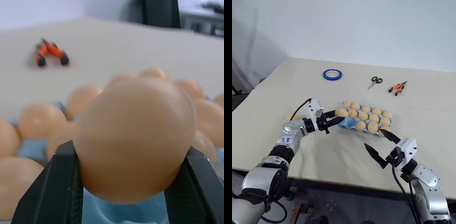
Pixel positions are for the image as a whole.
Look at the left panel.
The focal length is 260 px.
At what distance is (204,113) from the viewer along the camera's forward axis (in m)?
0.197

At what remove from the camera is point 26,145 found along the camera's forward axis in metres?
0.172

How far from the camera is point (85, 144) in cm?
7.9

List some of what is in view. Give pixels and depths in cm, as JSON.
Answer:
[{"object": "tan egg", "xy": [134, 139], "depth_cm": 7.5}]

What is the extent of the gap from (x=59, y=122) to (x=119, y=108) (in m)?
0.115

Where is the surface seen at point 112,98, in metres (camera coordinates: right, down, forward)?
(0.000, -0.004, 0.082)

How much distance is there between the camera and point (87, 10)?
2.825 feet

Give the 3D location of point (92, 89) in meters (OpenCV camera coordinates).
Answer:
(-0.018, -0.020, 0.231)

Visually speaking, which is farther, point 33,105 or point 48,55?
point 48,55

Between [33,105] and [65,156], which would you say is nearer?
[65,156]

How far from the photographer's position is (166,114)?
0.077 m

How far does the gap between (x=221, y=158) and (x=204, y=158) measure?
0.392ft

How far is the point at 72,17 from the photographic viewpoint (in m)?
0.832

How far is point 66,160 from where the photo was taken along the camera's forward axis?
0.249ft

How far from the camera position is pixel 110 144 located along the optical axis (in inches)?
3.00

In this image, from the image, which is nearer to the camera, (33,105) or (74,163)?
(74,163)

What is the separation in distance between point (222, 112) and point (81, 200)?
0.155 meters
